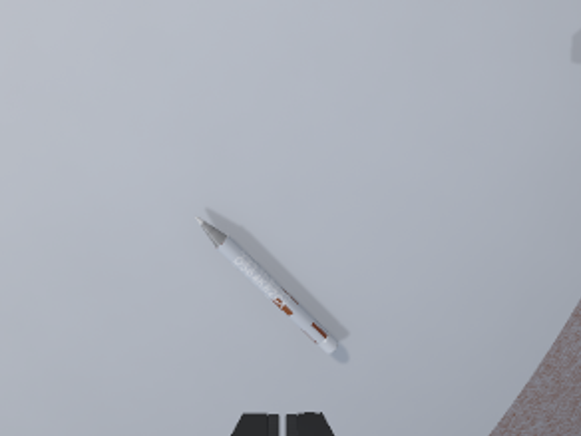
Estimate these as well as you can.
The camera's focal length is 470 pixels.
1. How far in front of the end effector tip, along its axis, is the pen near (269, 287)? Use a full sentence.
Ignoring sideways offset, the pen near (269, 287) is ahead of the fingertips along the tool axis by 11.6 centimeters.
